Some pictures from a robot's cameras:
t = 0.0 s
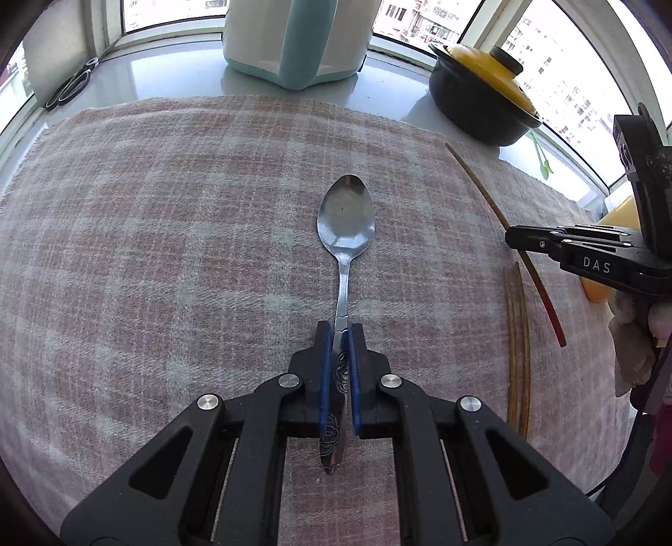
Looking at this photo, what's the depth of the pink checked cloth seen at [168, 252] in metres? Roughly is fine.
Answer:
Maybe 0.12 meters.
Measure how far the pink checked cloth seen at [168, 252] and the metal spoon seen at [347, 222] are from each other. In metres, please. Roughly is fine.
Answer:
About 0.10 meters apart.
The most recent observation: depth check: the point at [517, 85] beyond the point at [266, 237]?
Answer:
yep
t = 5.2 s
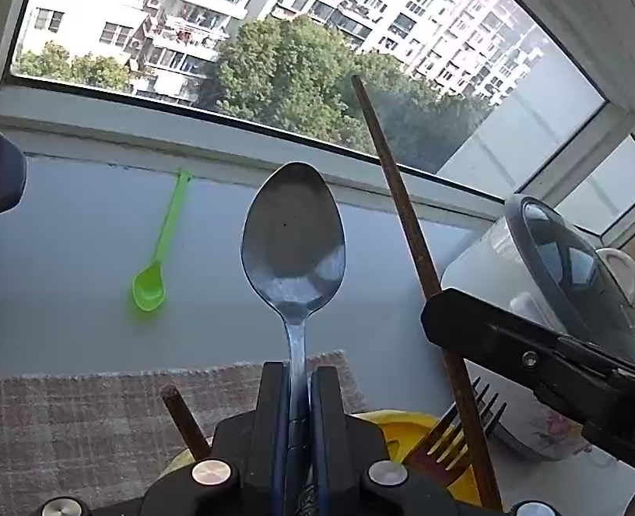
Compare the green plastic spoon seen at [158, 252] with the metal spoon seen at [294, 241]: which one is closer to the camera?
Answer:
Looks like the metal spoon.
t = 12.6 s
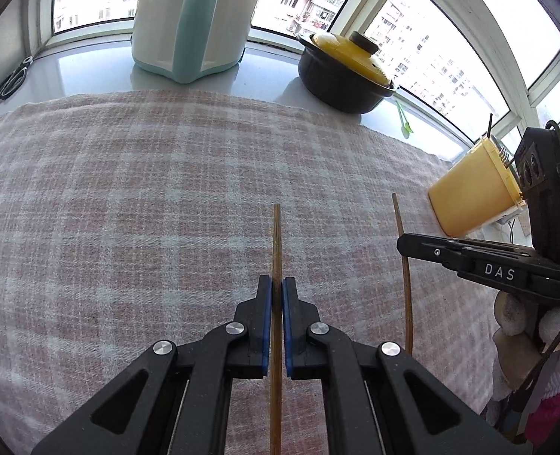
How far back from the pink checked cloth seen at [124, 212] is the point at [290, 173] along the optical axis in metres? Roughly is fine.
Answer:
0.07 meters, approximately.
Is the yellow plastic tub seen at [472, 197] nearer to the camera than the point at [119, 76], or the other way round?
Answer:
I'd say the point at [119, 76].
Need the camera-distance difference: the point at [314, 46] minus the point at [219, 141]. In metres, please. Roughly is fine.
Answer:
Approximately 0.04 meters.
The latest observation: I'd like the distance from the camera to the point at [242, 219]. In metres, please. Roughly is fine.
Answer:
Depth: 0.18 meters.
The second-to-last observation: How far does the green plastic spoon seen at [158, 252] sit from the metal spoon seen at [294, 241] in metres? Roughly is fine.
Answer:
Looks like 0.23 meters.
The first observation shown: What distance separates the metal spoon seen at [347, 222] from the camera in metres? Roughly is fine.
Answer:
0.15 meters or so.
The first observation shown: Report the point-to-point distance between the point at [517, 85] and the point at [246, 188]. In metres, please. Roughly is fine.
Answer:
Roughly 0.32 meters.
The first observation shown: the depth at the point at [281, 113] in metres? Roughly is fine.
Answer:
Depth: 0.19 meters.
